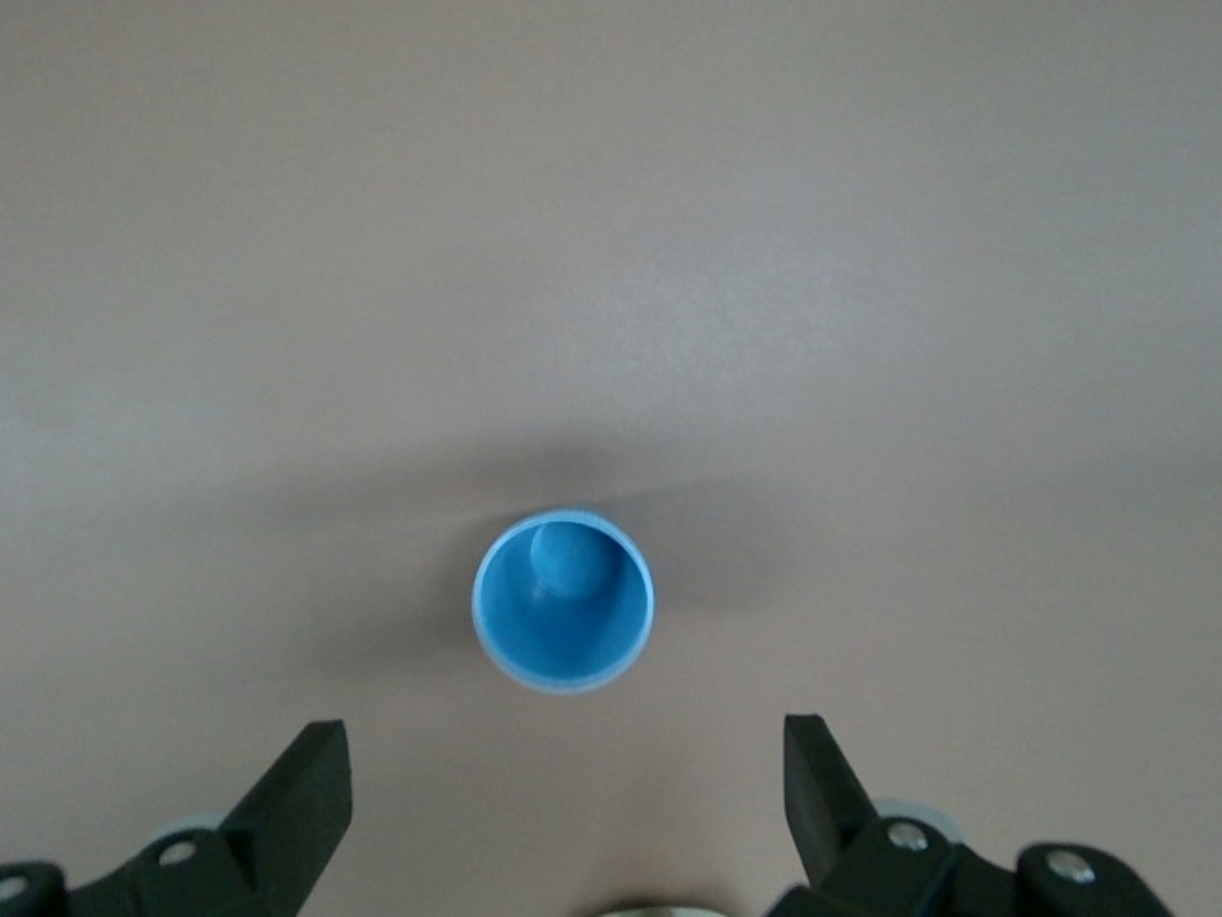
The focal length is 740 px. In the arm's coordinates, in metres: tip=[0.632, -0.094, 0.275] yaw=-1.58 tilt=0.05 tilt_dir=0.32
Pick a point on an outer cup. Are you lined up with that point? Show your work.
Outer cup: at (562, 597)
Where the gripper would land: (600, 530)
Error right in the image ≈ -0.024 m
Error up in the image ≈ -0.040 m
Image right, in the arm's axes = (cos(yaw), sin(yaw)) = (cos(-1.58), sin(-1.58)) = (-0.009, -1.000)
Image up, in the arm's axes = (-sin(yaw), cos(yaw)) = (1.000, -0.009)
Move = error right * image right + error up * image up = -0.024 * (-0.009, -1.000) + (-0.040) * (1.000, -0.009) = (-0.040, 0.024) m
Goal = tip + move = (0.632, -0.094) + (-0.040, 0.024) = (0.592, -0.070) m
Distance to move = sqrt((-0.040)^2 + 0.024^2) = 0.047 m
Lined up (within 0.02 m)? 0.047 >= 0.02, so no
